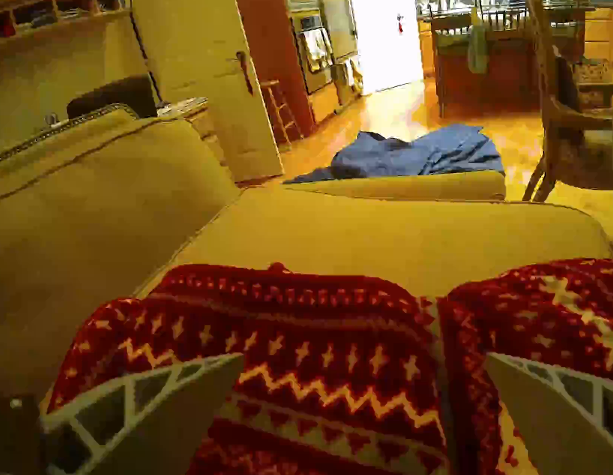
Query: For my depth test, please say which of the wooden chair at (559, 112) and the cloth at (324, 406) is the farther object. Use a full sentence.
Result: Comparing the cloth at (324, 406) and the wooden chair at (559, 112), the more distant object is the wooden chair.
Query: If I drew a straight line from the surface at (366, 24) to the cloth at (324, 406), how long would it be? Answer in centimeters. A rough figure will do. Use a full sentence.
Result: The straight-line distance between the surface at (366, 24) and the cloth at (324, 406) is 544 cm.
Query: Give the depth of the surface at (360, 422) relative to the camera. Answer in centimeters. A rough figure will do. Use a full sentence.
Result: The surface at (360, 422) lies at roughly 15 cm from the camera.
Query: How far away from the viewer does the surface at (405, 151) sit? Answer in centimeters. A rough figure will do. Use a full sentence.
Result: The distance from the camera to the surface at (405, 151) is 263 cm.
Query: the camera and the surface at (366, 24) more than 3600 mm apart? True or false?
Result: true
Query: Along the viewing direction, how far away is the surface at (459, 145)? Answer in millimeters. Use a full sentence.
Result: The depth of the surface at (459, 145) is 2533 mm.
